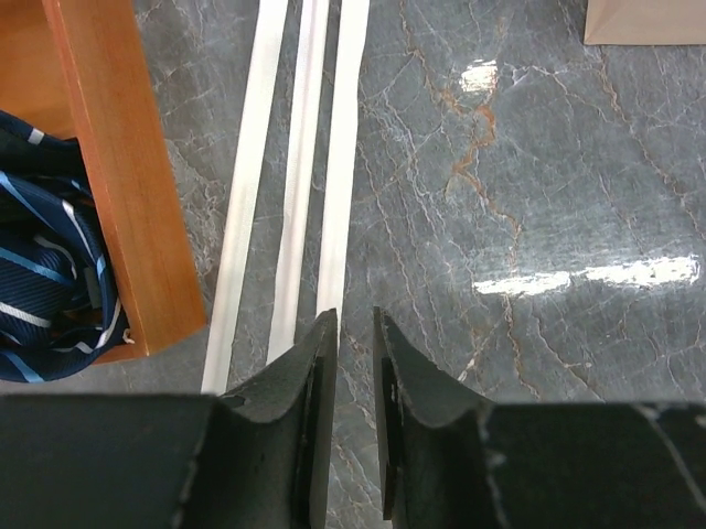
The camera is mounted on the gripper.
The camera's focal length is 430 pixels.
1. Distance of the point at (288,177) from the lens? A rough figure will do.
20 centimeters
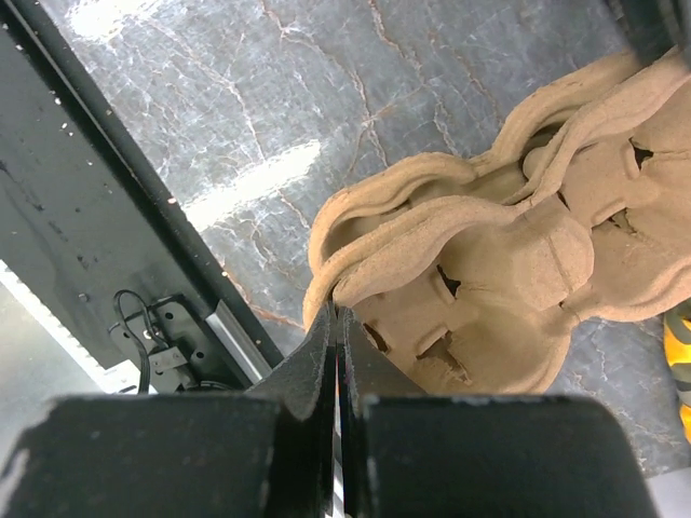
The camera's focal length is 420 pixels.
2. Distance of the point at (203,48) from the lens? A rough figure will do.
24 centimeters
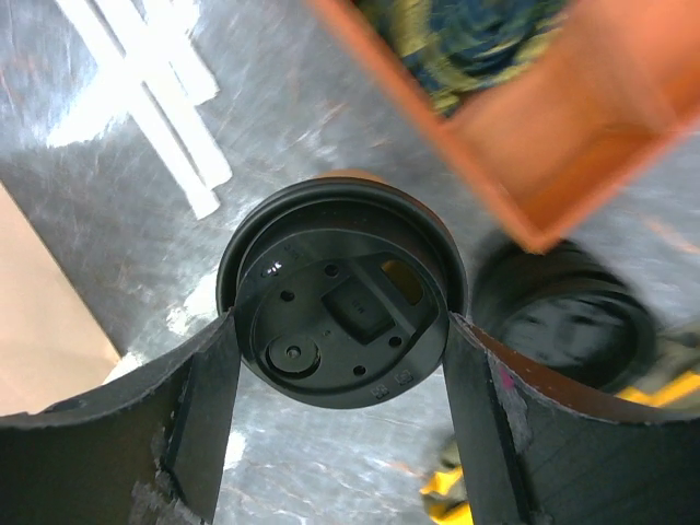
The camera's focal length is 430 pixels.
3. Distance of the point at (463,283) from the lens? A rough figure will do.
15 centimeters
